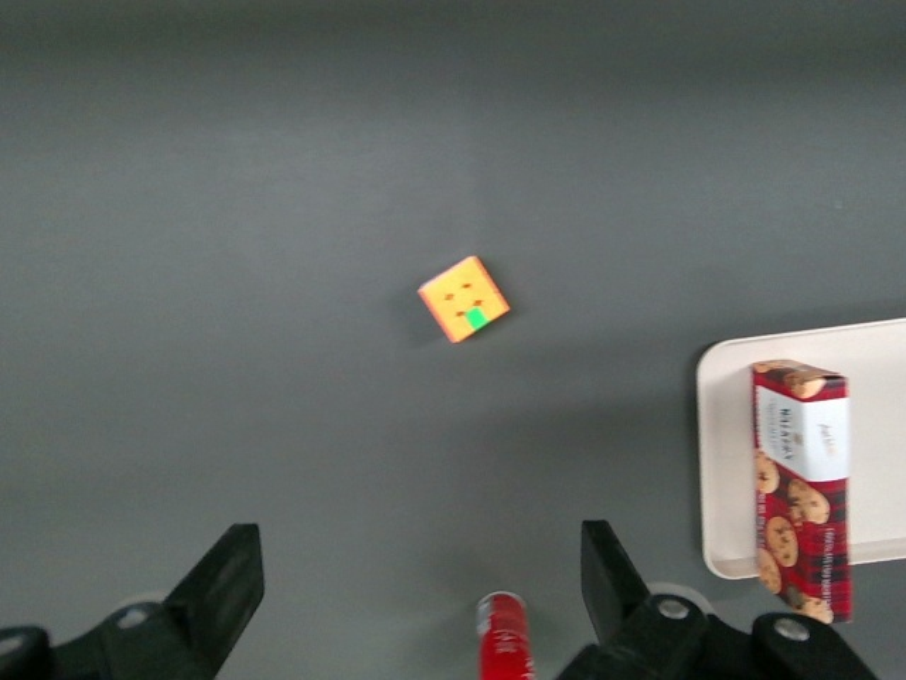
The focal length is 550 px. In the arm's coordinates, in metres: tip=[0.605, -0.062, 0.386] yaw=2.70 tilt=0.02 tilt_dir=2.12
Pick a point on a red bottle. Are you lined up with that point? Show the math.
Red bottle: pixel (503, 638)
Where the gripper would land: (437, 334)
Error right in the picture ~ 0.059 m
Error up in the picture ~ -0.279 m
Picture right, in the arm's axes = (cos(yaw), sin(yaw)) = (cos(2.70), sin(2.70)) = (-0.904, 0.427)
Picture up, in the arm's axes = (-sin(yaw), cos(yaw)) = (-0.427, -0.904)
Move = error right * picture right + error up * picture up = 0.059 * (-0.904, 0.427) + (-0.279) * (-0.427, -0.904) = (0.066, 0.277) m
New position = tip + move = (0.605, -0.062) + (0.066, 0.277) = (0.671, 0.215) m
Distance to move = sqrt(0.066**2 + 0.277**2) = 0.285 m
Lined up (within 0.02 m)? 0.285 >= 0.02, so no
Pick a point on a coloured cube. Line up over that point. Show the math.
Coloured cube: pixel (466, 299)
Where the gripper would land: (437, 334)
Error right in the picture ~ 0.026 m
Error up in the picture ~ 0.038 m
Picture right, in the arm's axes = (cos(yaw), sin(yaw)) = (cos(2.70), sin(2.70)) = (-0.904, 0.427)
Picture up, in the arm's axes = (-sin(yaw), cos(yaw)) = (-0.427, -0.904)
Move = error right * picture right + error up * picture up = 0.026 * (-0.904, 0.427) + 0.038 * (-0.427, -0.904) = (-0.040, -0.023) m
New position = tip + move = (0.605, -0.062) + (-0.040, -0.023) = (0.565, -0.085) m
Distance to move = sqrt((-0.040)**2 + (-0.023)**2) = 0.046 m
Lined up to begin with (within 0.02 m)? 0.046 >= 0.02, so no
